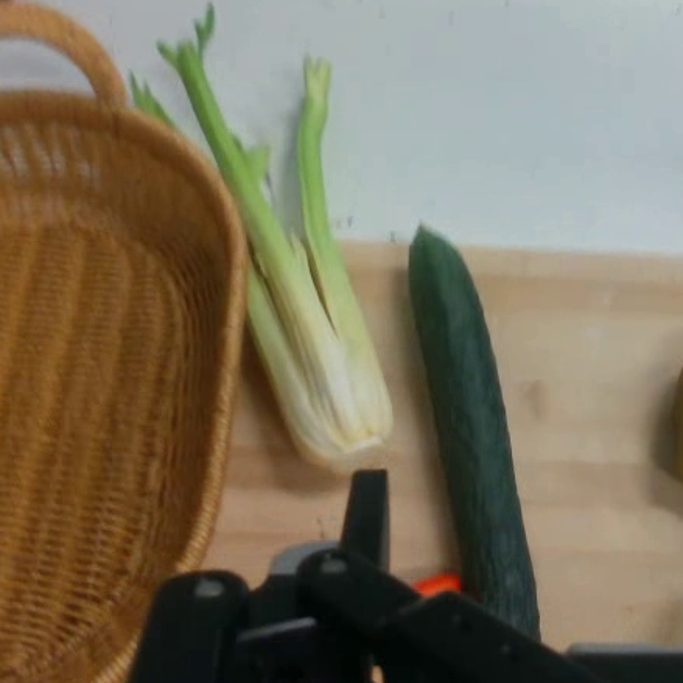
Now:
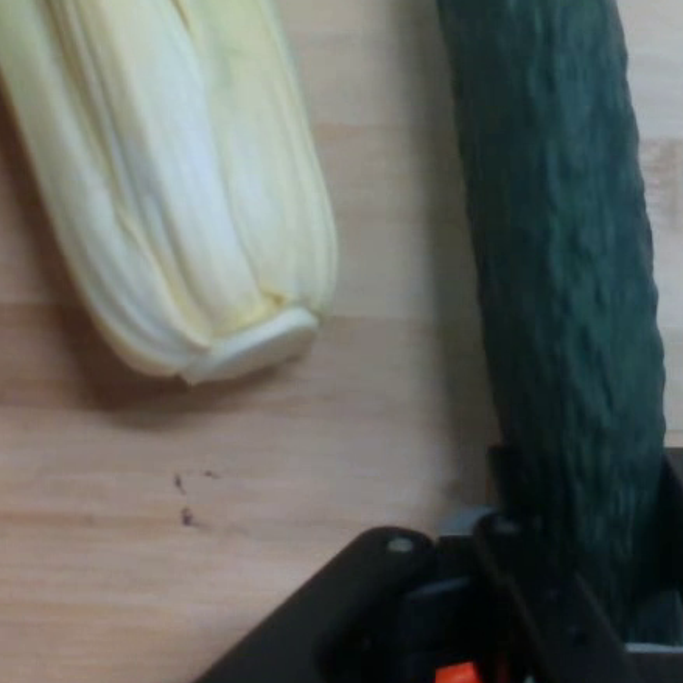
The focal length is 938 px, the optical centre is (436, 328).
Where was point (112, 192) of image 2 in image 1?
[309, 392]
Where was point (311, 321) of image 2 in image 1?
[382, 443]
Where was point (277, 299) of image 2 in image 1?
[370, 432]
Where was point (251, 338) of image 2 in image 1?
[359, 447]
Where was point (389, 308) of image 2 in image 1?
[412, 449]
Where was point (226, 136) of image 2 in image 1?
[351, 372]
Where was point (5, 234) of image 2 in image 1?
[251, 418]
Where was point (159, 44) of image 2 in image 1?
[327, 340]
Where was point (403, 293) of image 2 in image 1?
[418, 443]
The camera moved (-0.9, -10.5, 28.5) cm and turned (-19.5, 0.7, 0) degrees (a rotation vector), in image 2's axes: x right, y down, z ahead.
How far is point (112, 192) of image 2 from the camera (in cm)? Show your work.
Same point in image 1: (309, 392)
Lens distortion: small
Corrected for the turn = (309, 392) rotated by (19.5, -0.7, 0) degrees = (292, 66)
Parallax in x = 292 − 112 = 180 px
Pixels from centre = 292 − 436 = -144 px
Depth = (focal length × move right − pixels from centre × move ahead) / parallax = (938 × (-0.9) − (-144) × 28.5) / 180 = (-844.2 − (-4104)) / 180 = 3259.8 / 180 = 18.1 cm
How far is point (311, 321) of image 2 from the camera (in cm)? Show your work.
Same point in image 1: (382, 443)
Lens distortion: small
Corrected for the turn = (382, 443) rotated by (19.5, -0.7, 0) degrees = (369, 120)
Parallax in y = 120 − 321 = -201 px
Pixels from centre = 120 − 328 = -208 px
Depth = (focal length × move down − pixels from centre × move ahead) / parallax = (938 × (-10.5) − (-208) × 28.5) / (-201) = (-9849 − (-5928)) / (-201) = -3921 / (-201) = 19.5 cm
